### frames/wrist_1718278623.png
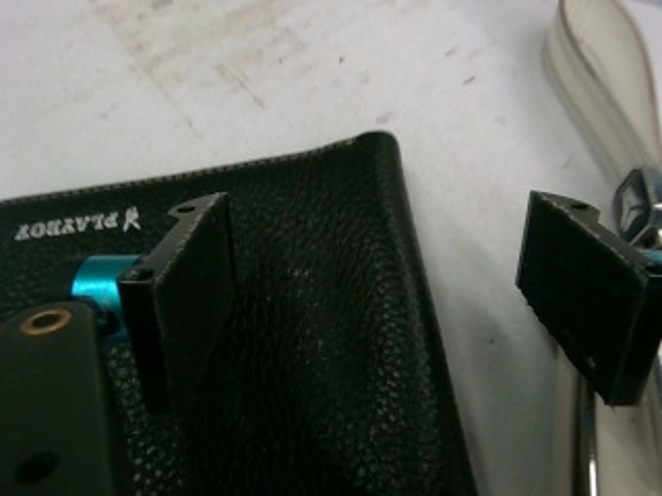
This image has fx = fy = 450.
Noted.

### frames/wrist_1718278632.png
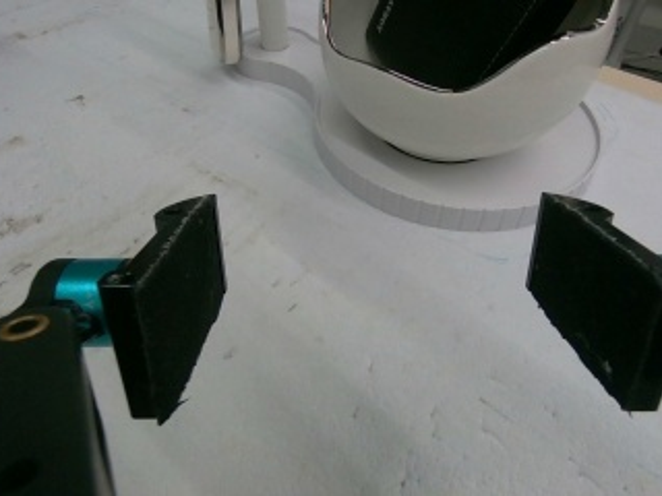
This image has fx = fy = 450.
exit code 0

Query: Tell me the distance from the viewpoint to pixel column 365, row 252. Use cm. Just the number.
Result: 21
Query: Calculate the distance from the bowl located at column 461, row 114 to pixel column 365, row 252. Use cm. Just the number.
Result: 7
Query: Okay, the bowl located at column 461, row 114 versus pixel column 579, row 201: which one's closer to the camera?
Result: pixel column 579, row 201
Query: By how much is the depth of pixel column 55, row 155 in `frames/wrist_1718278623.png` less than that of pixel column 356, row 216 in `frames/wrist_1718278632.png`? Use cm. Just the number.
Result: 8
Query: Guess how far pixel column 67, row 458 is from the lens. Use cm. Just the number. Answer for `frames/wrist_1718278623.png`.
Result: 5
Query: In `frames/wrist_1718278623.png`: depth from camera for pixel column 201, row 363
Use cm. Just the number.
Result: 8
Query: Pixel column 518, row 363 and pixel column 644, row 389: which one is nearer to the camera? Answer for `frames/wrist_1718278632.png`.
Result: pixel column 644, row 389
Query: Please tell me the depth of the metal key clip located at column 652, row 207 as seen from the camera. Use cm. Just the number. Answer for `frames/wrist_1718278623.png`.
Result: 10
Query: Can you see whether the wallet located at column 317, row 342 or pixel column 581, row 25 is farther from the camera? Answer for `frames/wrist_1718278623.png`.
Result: pixel column 581, row 25
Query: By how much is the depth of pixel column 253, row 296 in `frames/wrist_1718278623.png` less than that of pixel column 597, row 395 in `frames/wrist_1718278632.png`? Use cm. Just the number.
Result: 7
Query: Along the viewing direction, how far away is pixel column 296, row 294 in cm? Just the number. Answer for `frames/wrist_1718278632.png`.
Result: 20
